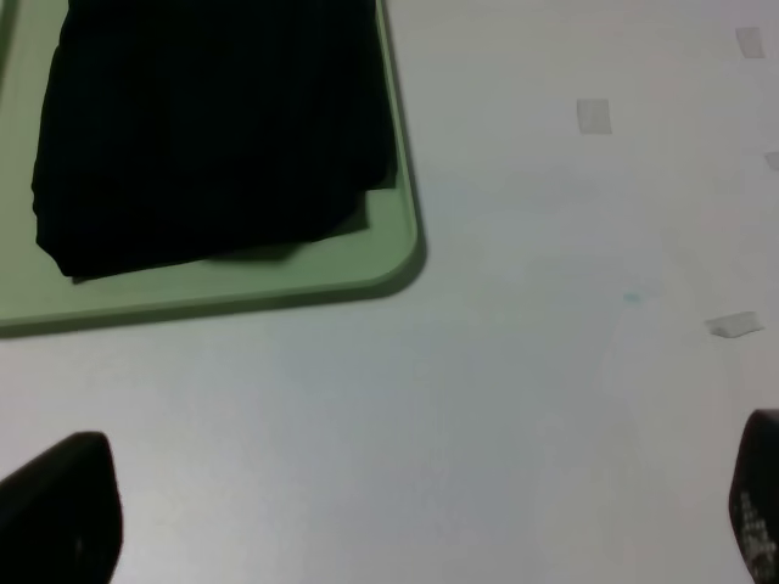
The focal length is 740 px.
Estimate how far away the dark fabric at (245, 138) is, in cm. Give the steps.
True size ≈ 20.0 cm
Endpoints: (40, 138), (391, 138)
Size in pixels = 391 − 40 = 351 px
Distance from the camera = focal length × true size ÷ size in pixels = 740 × 20.0 ÷ 351 = 42.2 cm
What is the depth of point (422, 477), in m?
0.357
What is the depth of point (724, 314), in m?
0.399
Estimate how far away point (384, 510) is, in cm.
35.0
